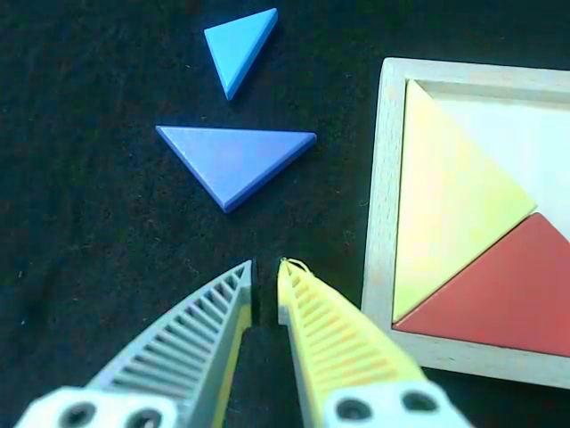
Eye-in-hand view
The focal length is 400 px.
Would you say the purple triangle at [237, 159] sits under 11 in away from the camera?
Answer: yes
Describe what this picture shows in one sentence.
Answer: A gripper points toward loose blue and purple-blue triangles on a dark surface, beside a pale wooden tray that holds a yellow piece and a red piece.
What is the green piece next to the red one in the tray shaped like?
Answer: The piece next to the red one is yellow, not green, and it is shaped like a triangle.
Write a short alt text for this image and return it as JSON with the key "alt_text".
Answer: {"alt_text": "Gripper fingers above a dark cloth with two loose triangular pieces and a wooden tray holding two more pieces"}
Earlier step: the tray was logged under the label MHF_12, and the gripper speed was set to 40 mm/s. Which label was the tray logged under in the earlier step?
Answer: MHF_12
